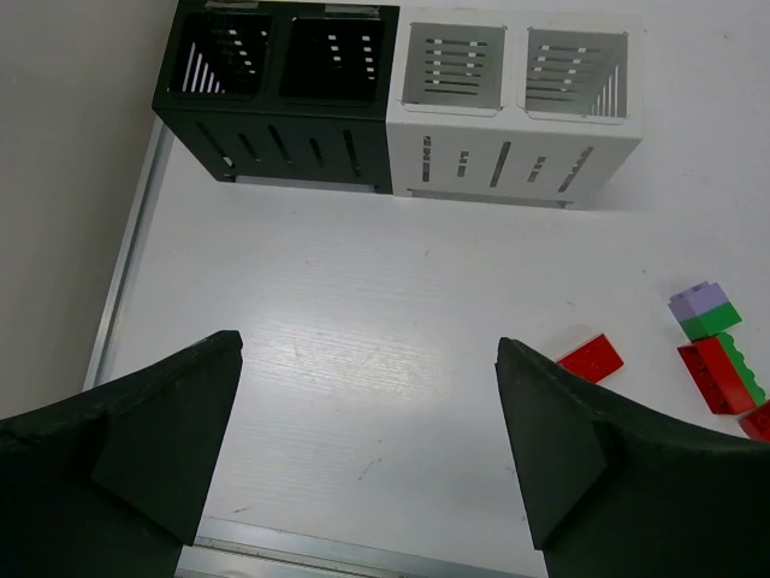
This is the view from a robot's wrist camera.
[request] If the image were flipped left-to-right, on which side of the red studded plastic brick @ (754, 424) would the red lego @ (594, 360) be, right or left?
[reply] right
[request] In a mirror-image copy of this picture, where would the red studded plastic brick @ (754, 424) be relative to the red lego @ (594, 360): right or left?
[reply] left
